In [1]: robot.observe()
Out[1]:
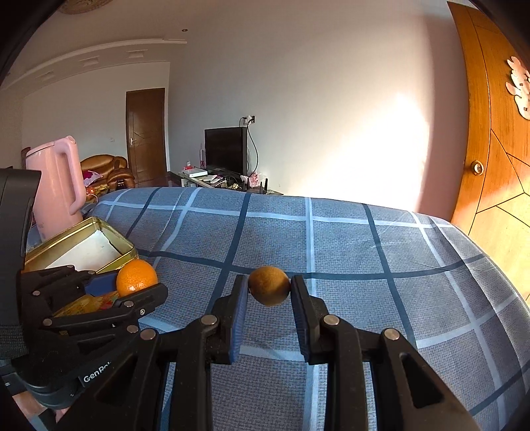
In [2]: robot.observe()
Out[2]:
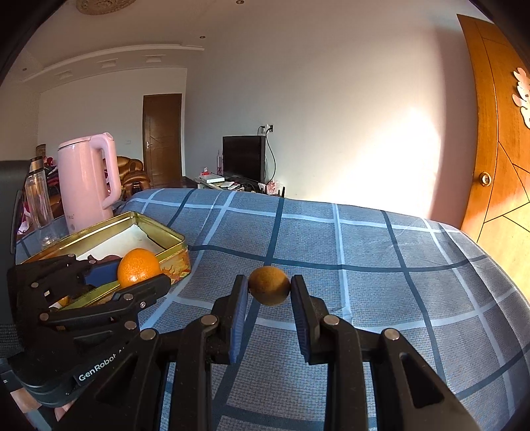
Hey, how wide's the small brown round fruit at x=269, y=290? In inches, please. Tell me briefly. Roughly 1.0 inches.
